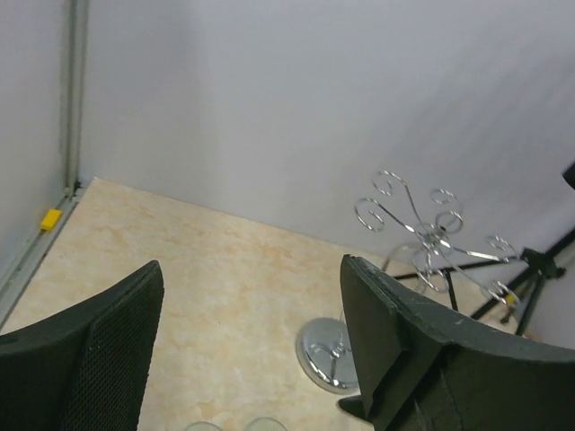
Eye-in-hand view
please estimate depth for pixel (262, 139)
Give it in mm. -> The camera is 806 millimetres from pixel (262, 139).
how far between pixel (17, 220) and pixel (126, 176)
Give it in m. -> Roughly 0.251 metres.
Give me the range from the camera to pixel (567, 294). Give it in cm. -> It's roughly 102.5 centimetres from the lens.
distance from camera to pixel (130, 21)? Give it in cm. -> About 64.2 centimetres from the camera.
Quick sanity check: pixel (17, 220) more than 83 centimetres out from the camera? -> No
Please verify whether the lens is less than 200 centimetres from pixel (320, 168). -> Yes
